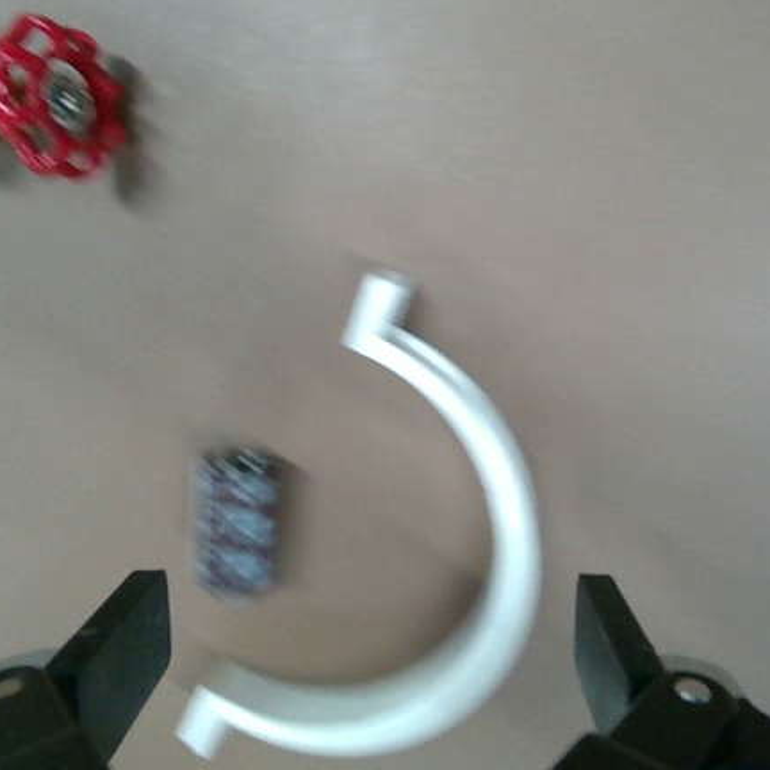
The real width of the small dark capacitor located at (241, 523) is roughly 3.0 centimeters.
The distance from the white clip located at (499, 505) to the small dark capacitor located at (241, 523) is 8.9 centimeters.
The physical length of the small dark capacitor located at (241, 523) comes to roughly 5.4 centimeters.
